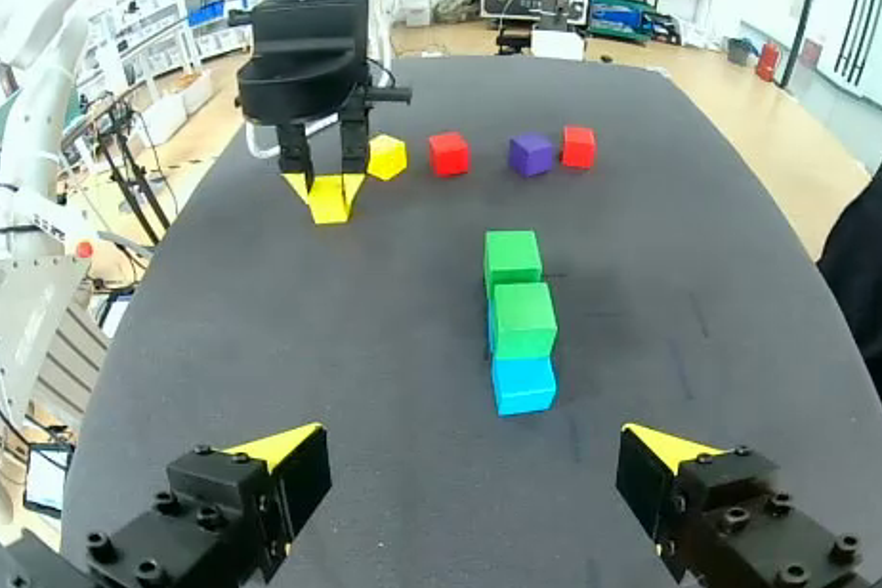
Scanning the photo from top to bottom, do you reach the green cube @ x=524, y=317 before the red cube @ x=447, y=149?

no

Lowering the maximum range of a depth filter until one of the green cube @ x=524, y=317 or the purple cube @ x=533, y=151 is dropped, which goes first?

the purple cube

